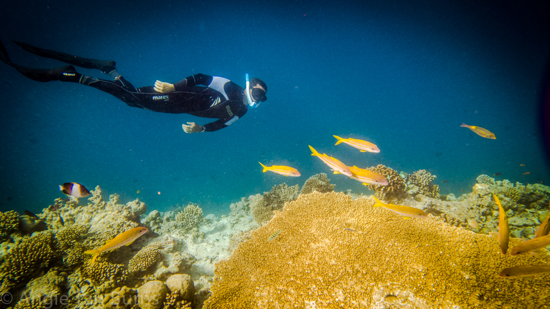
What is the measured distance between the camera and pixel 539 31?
18.1 m

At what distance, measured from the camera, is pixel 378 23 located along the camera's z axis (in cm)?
2455

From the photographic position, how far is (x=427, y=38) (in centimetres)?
2622

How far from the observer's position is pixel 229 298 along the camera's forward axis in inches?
91.5

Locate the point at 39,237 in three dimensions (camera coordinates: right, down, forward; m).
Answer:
(-4.71, 1.66, 3.26)

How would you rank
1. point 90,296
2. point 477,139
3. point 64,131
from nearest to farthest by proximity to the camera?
point 90,296, point 64,131, point 477,139

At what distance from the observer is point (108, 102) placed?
135 ft

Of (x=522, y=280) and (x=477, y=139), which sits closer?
(x=522, y=280)

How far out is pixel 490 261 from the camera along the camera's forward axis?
7.11 ft

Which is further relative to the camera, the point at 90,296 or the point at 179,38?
the point at 179,38

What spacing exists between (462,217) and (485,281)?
11.0 ft

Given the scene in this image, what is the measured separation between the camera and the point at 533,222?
429cm

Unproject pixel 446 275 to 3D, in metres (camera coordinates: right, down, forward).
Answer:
(2.18, 1.55, 2.08)

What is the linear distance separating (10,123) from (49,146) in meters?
35.6

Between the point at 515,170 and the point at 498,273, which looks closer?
the point at 498,273

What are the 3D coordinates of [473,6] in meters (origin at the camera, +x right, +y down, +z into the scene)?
(20.94, -15.62, 17.20)

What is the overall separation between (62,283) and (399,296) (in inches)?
222

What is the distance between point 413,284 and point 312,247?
128 centimetres

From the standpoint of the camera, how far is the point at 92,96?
34.3m

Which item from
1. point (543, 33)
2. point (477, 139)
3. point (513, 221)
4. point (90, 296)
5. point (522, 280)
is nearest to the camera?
point (522, 280)

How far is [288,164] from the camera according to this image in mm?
32844

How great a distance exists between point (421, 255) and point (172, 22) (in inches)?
1232

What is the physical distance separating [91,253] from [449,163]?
6618cm
